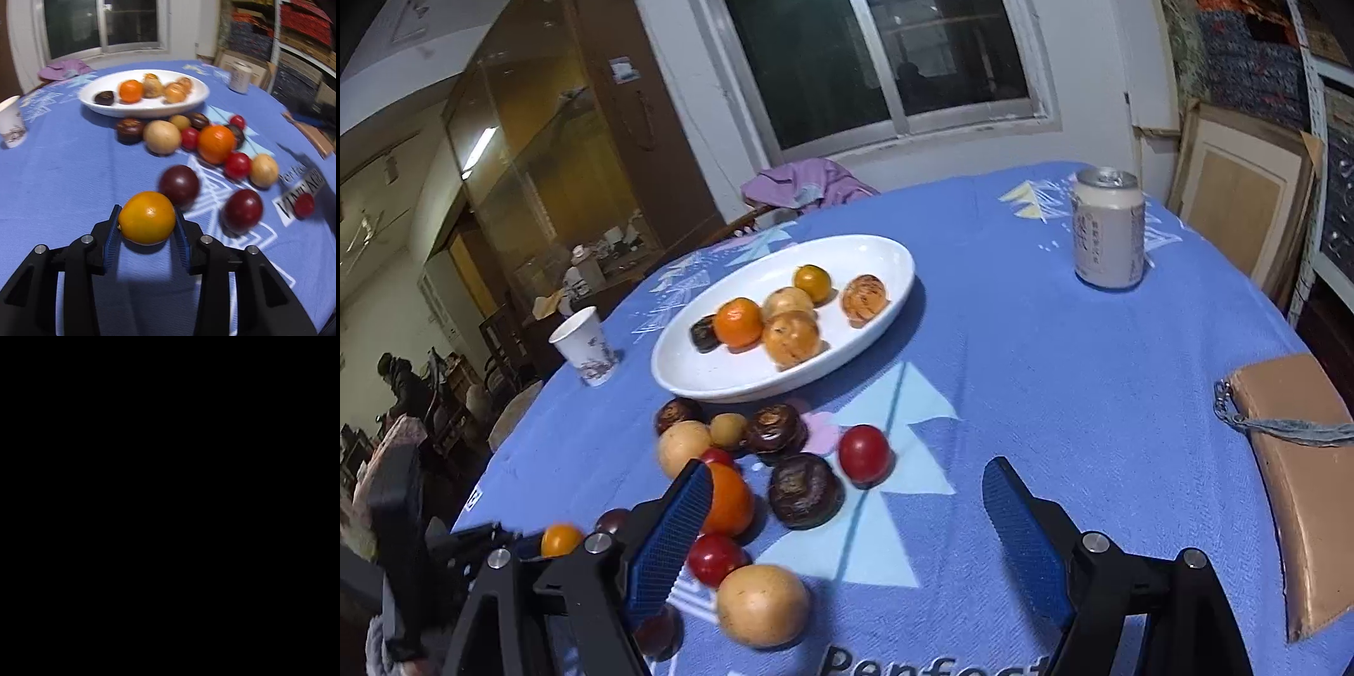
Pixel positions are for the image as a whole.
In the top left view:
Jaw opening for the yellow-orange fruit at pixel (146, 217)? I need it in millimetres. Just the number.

36

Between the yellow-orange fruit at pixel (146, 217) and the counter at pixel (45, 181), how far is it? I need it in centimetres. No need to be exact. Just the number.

15

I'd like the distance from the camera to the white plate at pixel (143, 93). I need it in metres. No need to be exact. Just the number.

0.28

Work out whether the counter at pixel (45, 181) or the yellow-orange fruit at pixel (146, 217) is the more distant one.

counter

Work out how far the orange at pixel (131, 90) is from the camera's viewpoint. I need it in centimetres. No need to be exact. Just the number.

25

